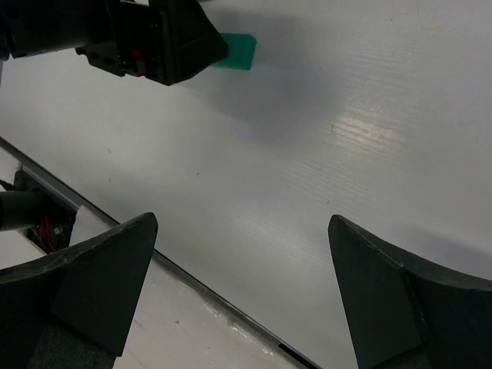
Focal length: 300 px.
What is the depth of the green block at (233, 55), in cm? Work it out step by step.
Real size ≈ 3.1 cm
Edges: (231, 68), (239, 34)
Size in pixels = sqrt((239 - 231)^2 + (68 - 34)^2) = 35 px
Depth = focal length * real size / size in pixels = 300 * 3.1 / 35 = 26.6 cm
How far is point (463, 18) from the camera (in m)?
0.201
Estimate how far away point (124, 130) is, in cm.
39.2
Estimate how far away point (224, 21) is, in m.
0.305
